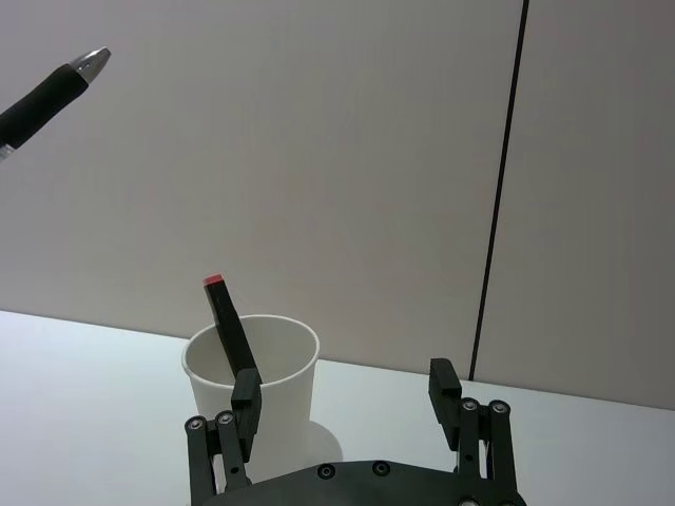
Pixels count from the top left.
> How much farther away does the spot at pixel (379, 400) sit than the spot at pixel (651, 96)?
Estimated 3.4in.
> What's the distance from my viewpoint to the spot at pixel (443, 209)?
Looks like 14.5in.
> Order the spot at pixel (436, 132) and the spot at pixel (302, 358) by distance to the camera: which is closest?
The spot at pixel (302, 358) is nearer the lens.
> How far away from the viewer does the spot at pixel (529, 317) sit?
It's roughly 15.2in from the lens.
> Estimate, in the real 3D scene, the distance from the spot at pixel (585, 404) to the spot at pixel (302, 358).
Roughly 11.0in in a straight line.
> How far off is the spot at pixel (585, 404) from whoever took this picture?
About 15.1in from the camera.
